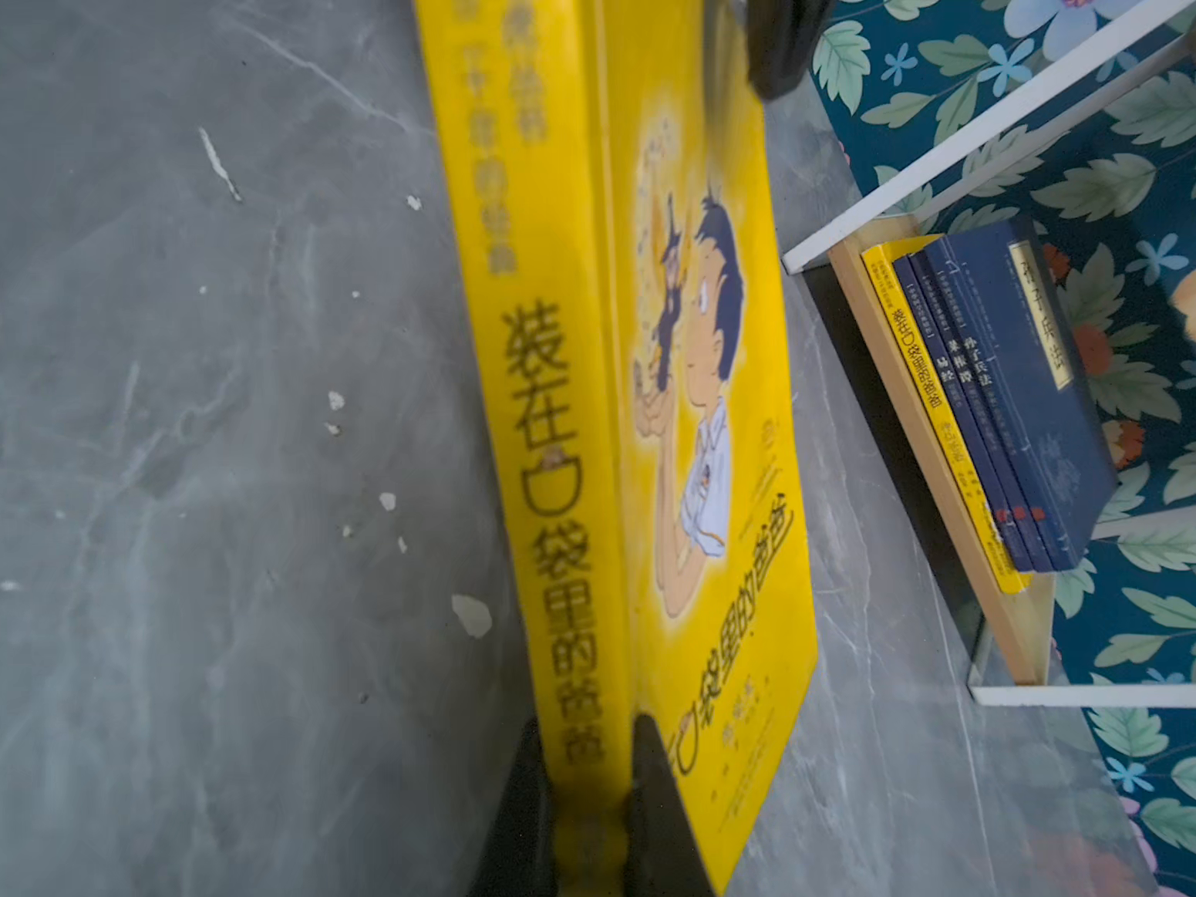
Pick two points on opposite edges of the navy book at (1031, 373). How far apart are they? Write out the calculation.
Real span ≈ 18.2 cm
Edges: (974, 228), (1093, 528)
Span in pixels = √((1093 - 974)² + (528 - 228)²) = 323 px
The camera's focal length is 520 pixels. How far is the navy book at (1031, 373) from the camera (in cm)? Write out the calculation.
Depth = focal length × real span / span in pixels = 520 × 18.2 / 323 = 29.3 cm
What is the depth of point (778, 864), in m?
0.185
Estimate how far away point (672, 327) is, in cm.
10.2
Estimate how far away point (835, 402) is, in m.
0.323
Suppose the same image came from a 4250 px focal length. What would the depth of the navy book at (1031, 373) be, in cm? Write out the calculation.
Depth = focal length × real span / span in pixels = 4250 × 18.2 / 323 = 239.5 cm
